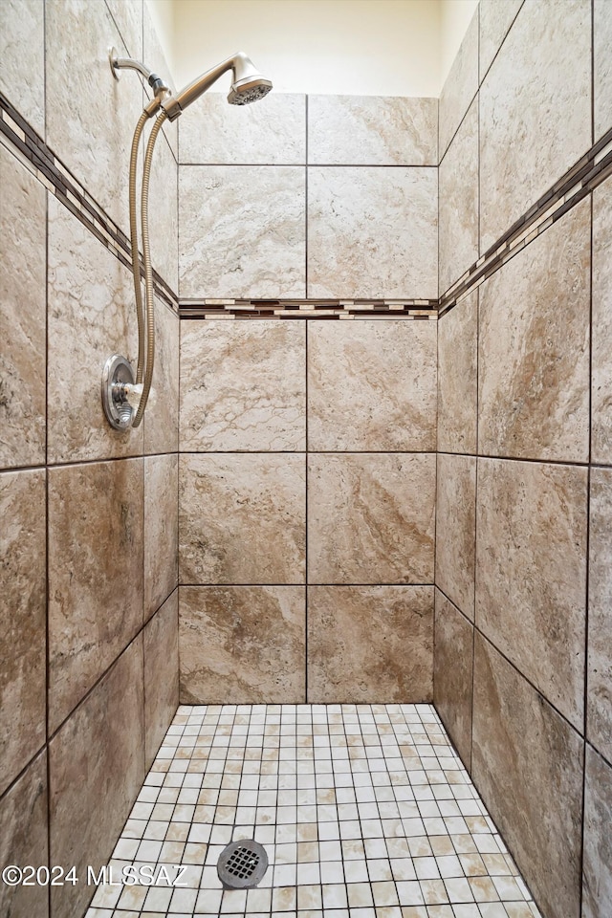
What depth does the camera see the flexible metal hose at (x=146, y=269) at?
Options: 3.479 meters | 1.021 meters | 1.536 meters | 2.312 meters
1.021 meters
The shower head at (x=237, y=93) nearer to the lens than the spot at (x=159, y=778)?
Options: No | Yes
Yes
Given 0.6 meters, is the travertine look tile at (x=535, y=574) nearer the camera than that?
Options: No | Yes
No
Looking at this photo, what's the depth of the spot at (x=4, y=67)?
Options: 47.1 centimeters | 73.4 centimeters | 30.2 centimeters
73.4 centimeters
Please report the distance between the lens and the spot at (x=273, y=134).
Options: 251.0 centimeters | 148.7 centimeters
148.7 centimeters
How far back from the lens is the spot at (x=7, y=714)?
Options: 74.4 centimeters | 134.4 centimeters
74.4 centimeters
